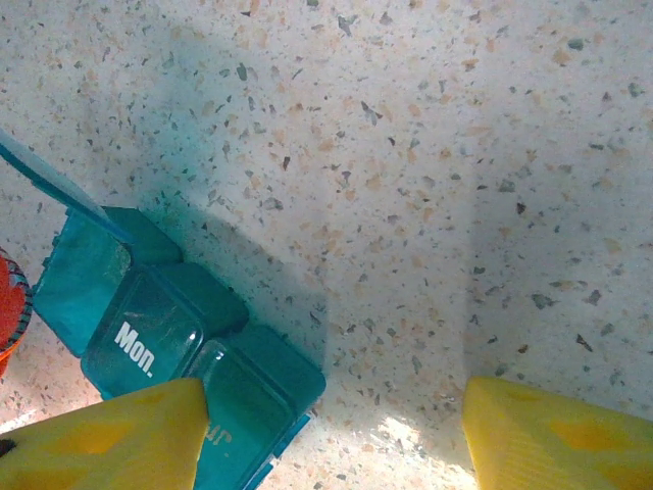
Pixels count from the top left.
Would the lid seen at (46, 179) appear on the left or right if this photo were shown unmirrored?
Left.
In the camera's view, would moving the gripper a little to the left bring it sideways nearer to the lid?
Yes.
Which half of the picture (right or left) would you mask so that the teal box seen at (87, 265) disappears?
Left.
